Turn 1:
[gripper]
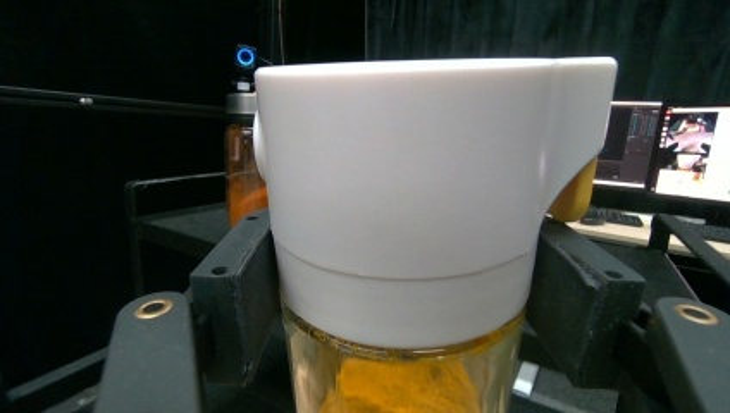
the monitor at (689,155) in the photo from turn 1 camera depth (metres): 1.43
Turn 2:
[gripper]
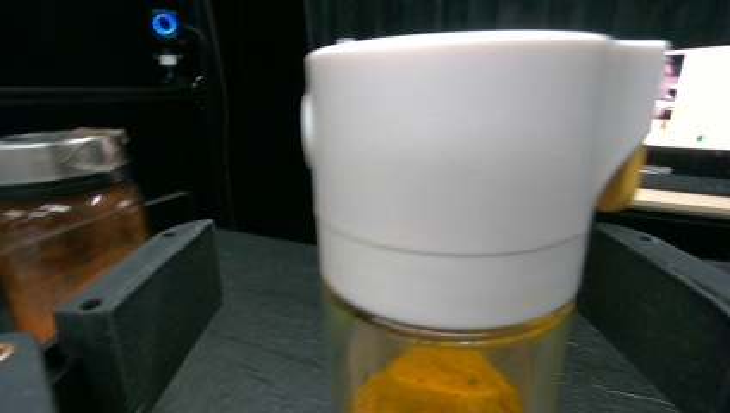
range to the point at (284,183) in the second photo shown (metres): 1.27
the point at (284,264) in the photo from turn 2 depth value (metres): 0.26
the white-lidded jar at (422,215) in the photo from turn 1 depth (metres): 0.06
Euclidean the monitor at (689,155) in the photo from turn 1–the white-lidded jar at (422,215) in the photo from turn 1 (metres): 1.86
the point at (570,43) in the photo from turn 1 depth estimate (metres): 2.34
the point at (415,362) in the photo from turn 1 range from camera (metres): 0.07
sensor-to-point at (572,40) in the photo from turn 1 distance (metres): 2.33
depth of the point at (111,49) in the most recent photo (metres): 0.95
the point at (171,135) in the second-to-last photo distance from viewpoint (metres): 1.12
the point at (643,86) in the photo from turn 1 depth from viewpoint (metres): 2.20
